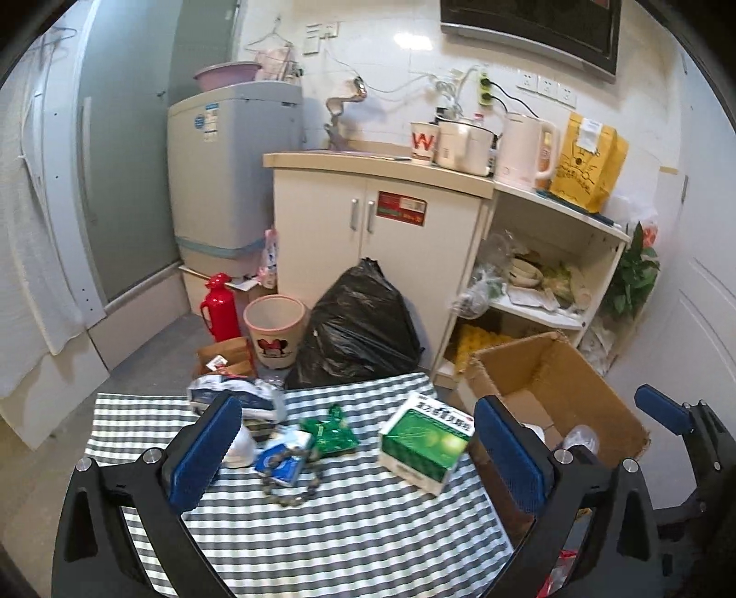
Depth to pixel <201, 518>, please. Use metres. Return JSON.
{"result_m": 0.232}
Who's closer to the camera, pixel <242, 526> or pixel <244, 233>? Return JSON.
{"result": "pixel <242, 526>"}
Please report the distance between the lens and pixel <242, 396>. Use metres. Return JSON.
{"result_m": 0.312}
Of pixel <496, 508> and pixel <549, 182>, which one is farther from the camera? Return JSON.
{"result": "pixel <549, 182>"}
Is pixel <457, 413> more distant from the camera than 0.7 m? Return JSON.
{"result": false}
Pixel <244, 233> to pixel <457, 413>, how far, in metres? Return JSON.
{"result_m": 0.977}
